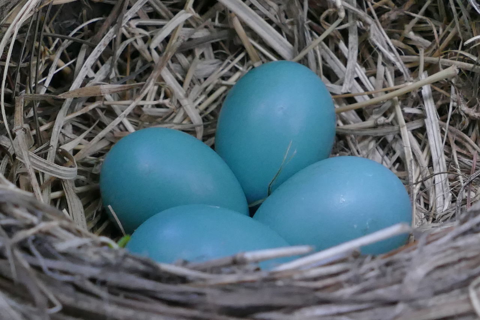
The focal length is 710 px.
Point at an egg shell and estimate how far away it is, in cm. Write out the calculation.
Position in the image: (202, 235)
Opposite edges: (131, 236), (287, 243)
Apparent size = √((287 - 131)² + (243 - 236)²) = 156 px
True size ≈ 2.7 cm
Distance from the camera = focal length · true size / apparent size = 710 · 2.7 / 156 = 12.3 cm
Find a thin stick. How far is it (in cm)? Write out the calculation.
Position in the image: (346, 246)
Opposite edges: (274, 270), (409, 226)
Apparent size = √((409 - 274)² + (270 - 226)²) = 142 px
True size ≈ 2.1 cm
Distance from the camera = focal length · true size / apparent size = 710 · 2.1 / 142 = 10.5 cm
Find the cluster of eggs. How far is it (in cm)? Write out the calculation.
Position in the image: (251, 174)
Opposite edges: (102, 188), (387, 169)
Apparent size = √((387 - 102)² + (188 - 169)²) = 286 px
True size ≈ 5.6 cm
Distance from the camera = focal length · true size / apparent size = 710 · 5.6 / 286 = 13.9 cm
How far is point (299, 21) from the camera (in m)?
0.17
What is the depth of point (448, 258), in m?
0.10
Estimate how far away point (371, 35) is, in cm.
16.5
